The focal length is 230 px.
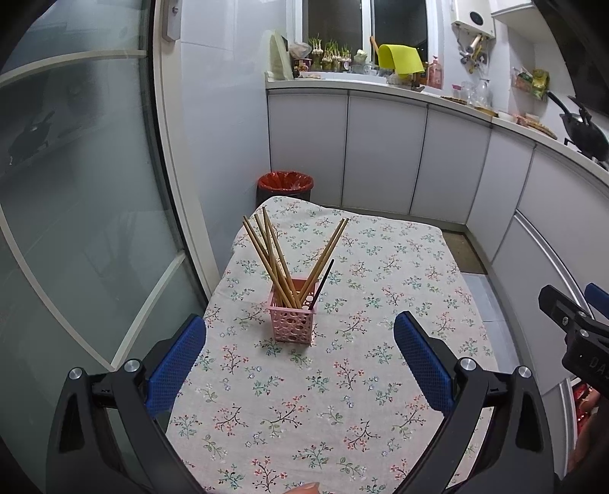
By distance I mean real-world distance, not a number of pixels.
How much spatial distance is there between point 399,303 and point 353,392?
0.226 m

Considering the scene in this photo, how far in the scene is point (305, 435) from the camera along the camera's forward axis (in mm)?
264

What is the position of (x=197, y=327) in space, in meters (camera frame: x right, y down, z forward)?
(-0.049, 0.036, 0.100)

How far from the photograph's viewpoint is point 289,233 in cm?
66.1

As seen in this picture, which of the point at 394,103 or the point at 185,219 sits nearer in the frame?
the point at 185,219

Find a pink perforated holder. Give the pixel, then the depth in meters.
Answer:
(292, 319), 0.364 meters

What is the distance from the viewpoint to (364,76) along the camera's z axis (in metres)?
1.235

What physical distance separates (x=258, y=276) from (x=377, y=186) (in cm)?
90.8

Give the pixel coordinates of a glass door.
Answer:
(76, 190)

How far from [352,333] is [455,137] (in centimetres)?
112.3

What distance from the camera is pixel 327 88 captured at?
90.6 cm

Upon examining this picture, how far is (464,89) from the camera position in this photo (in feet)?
3.243

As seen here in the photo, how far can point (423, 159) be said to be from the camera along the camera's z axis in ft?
3.338

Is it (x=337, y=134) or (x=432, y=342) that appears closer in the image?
(x=432, y=342)

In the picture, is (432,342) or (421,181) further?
(421,181)

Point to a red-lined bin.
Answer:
(286,186)

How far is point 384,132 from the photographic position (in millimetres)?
985

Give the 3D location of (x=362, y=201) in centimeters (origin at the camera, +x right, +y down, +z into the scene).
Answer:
(34.4, -27.4, 124.1)

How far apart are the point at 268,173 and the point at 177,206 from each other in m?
0.892

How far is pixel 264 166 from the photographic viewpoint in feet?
3.655

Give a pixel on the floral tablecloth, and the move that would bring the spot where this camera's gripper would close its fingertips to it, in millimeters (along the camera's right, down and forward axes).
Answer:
(343, 380), offset (71, 179, 210)
